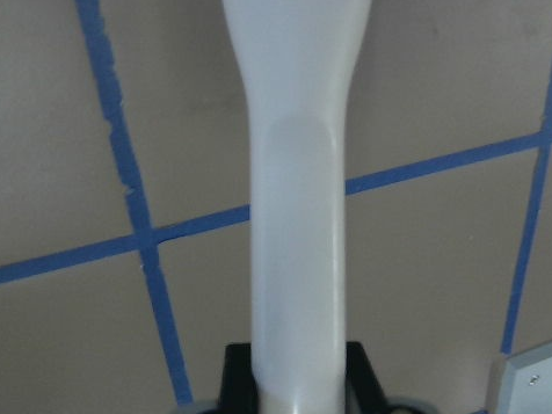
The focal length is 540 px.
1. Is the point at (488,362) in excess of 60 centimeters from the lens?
No
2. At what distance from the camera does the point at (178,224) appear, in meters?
Around 0.274 meters.
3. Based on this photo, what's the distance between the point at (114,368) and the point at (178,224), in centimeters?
Best guess: 9.8 centimeters.
